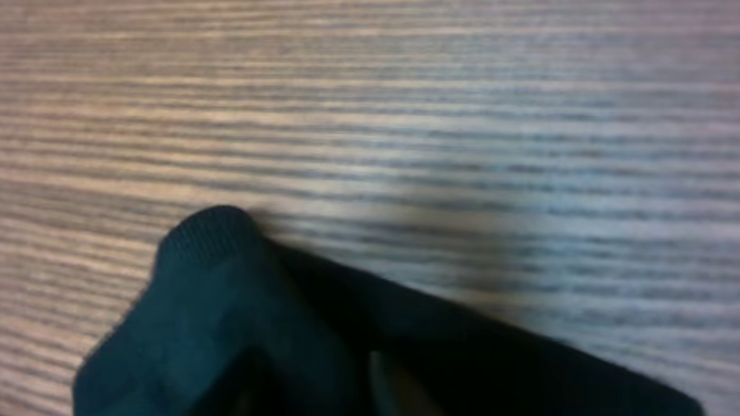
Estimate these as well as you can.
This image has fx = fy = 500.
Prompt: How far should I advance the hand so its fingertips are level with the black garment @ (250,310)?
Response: Approximately 0.9 centimeters

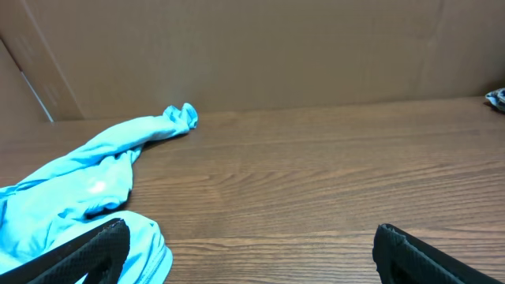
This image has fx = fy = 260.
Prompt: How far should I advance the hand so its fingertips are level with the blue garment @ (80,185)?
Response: Approximately 23.5 centimeters

